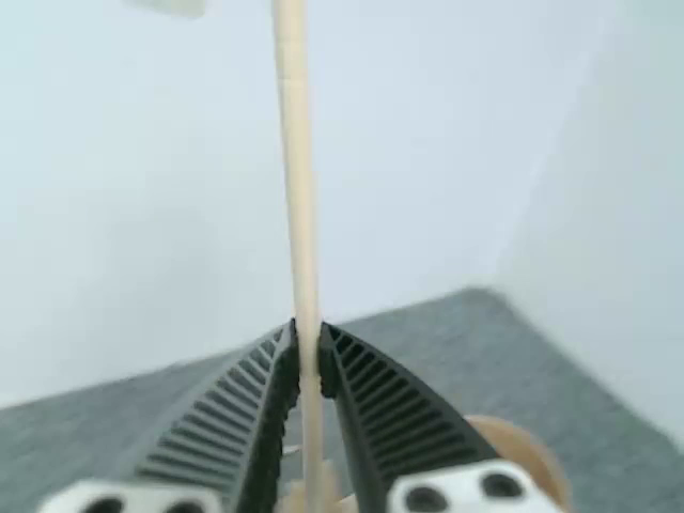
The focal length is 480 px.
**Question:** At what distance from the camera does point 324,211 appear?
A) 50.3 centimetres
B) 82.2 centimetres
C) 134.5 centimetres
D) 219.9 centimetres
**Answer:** A) 50.3 centimetres

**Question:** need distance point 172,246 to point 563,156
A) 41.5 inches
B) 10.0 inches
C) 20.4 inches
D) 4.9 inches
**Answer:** C) 20.4 inches

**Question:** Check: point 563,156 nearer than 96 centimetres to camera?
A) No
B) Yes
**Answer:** B) Yes

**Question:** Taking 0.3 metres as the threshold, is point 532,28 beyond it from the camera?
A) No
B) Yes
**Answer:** B) Yes

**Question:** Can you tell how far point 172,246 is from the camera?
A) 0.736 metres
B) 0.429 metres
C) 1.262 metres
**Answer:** B) 0.429 metres

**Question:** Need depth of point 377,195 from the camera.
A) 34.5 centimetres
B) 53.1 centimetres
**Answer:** B) 53.1 centimetres

